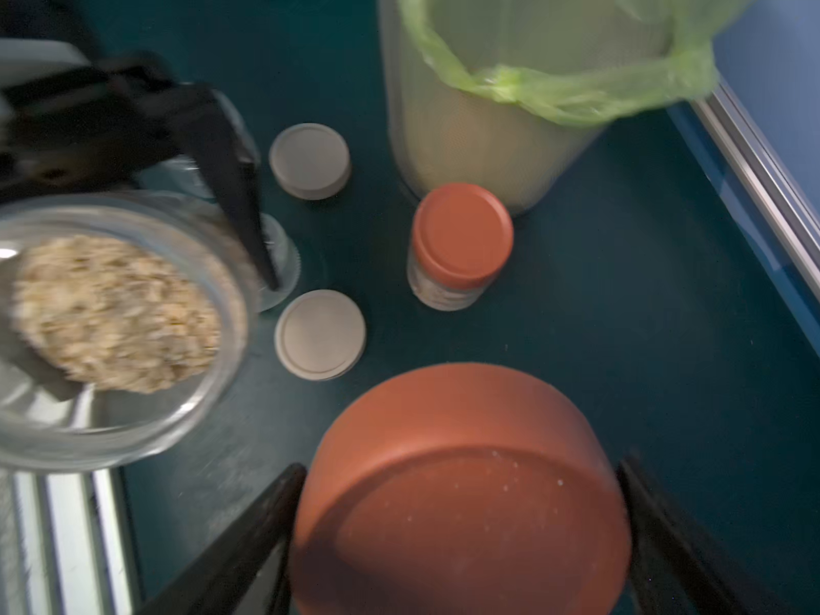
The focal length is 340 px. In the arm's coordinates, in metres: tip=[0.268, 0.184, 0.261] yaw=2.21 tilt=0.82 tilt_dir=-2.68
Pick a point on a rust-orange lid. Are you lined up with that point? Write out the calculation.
Rust-orange lid: pixel (460, 511)
Where the gripper would land if lowered vertically: (453, 484)
Gap right in the image ≈ -0.003 m
Gap up in the image ≈ -0.001 m
Image right, in the arm's axes = (cos(yaw), sin(yaw)) = (cos(2.21), sin(2.21)) = (-0.597, 0.803)
Image up, in the arm's axes = (-sin(yaw), cos(yaw)) = (-0.803, -0.597)
Move = gap right × image right + gap up × image up = -0.003 × (-0.597, 0.803) + (-0.001) × (-0.803, -0.597) = (0.003, -0.002) m
Goal = tip + move = (0.268, 0.184) + (0.003, -0.002) = (0.271, 0.182) m
Length of the move = √(0.003² + (-0.002)²) = 0.004 m
Lined up (within 0.02 m)? 0.004 < 0.02, so yes
